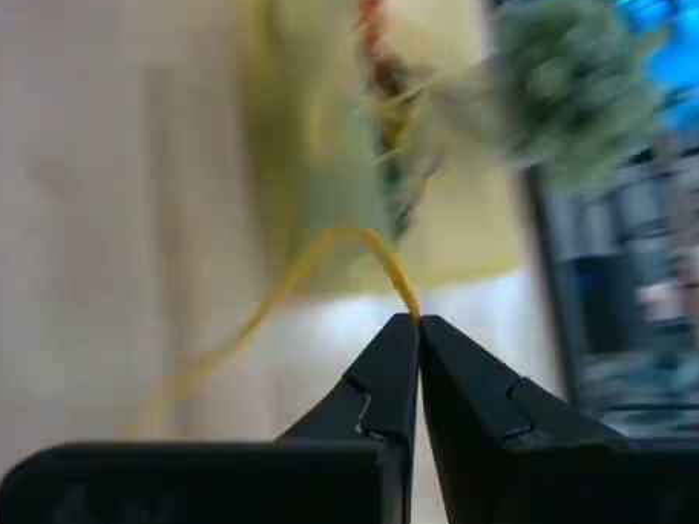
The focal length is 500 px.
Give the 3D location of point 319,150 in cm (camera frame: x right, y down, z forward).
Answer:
(-1.1, -4.2, 19.1)

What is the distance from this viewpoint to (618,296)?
2426mm

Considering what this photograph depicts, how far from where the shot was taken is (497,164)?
0.878 ft

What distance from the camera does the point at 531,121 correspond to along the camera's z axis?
326 millimetres

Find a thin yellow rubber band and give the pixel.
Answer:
[345,233]

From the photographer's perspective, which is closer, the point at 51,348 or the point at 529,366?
the point at 51,348

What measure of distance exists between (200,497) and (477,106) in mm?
269

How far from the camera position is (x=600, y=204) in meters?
3.028

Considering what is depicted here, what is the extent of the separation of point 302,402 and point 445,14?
0.733ft

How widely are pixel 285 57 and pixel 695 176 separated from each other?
3376 mm

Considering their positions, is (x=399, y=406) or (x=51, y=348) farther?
(x=51, y=348)

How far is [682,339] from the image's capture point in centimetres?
282.8

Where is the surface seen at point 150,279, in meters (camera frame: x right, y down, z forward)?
(-0.067, 0.006, 0.173)

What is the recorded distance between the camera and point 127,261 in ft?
0.551

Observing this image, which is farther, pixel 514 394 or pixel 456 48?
pixel 456 48

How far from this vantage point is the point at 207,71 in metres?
0.208

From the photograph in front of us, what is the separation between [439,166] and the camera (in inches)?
10.24

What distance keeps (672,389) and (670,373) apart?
10.1 cm
